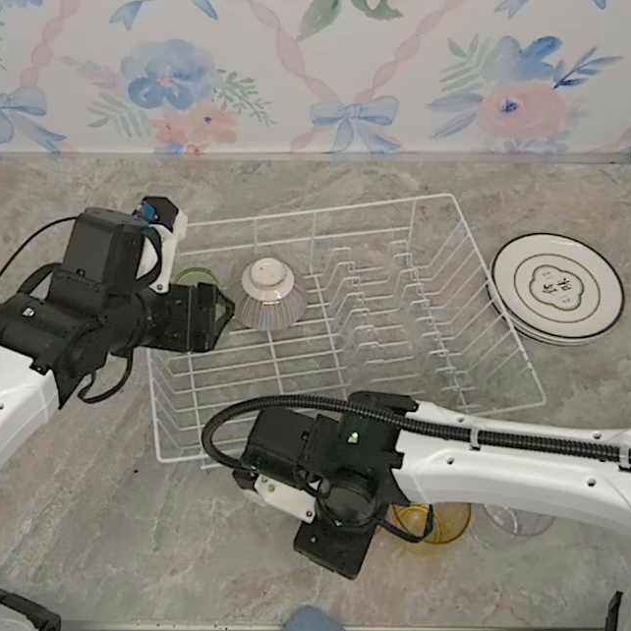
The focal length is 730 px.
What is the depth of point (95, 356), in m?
0.577
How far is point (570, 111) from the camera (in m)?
1.197
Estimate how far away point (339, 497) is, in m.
0.575
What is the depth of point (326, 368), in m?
0.988
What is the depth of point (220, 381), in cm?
97.1
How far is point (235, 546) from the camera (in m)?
0.843
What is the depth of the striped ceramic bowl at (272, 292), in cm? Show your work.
True span ≈ 10.4 cm
Opposite edges: (272, 254), (272, 331)
Apparent span = 331 - 254 = 77 px
Depth = focal length × true span / apparent span = 730 × 10.4 / 77 = 98.6 cm
